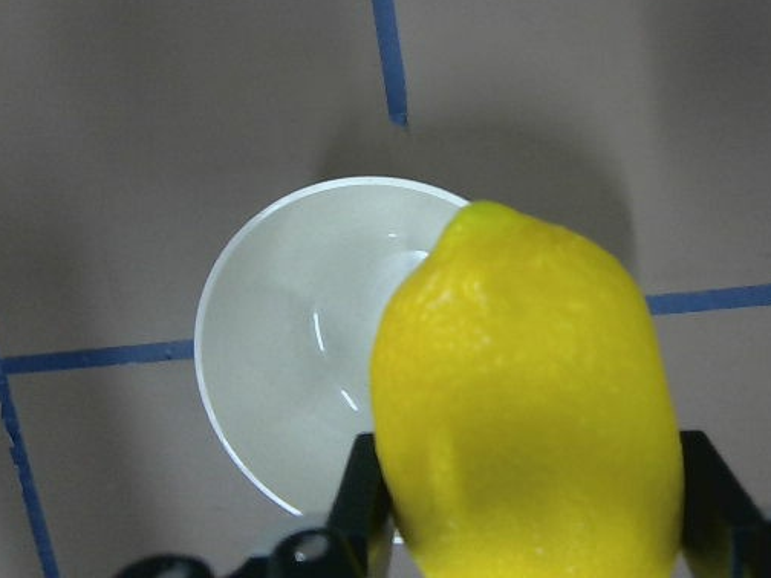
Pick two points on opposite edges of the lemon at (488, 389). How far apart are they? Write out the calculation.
Physical size ~ 5.8 cm
Edge pixels: (372, 389), (667, 389)
Size in the image = 667 - 372 = 295 px
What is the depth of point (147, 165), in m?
0.352
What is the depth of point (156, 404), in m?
0.376
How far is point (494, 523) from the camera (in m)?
0.125
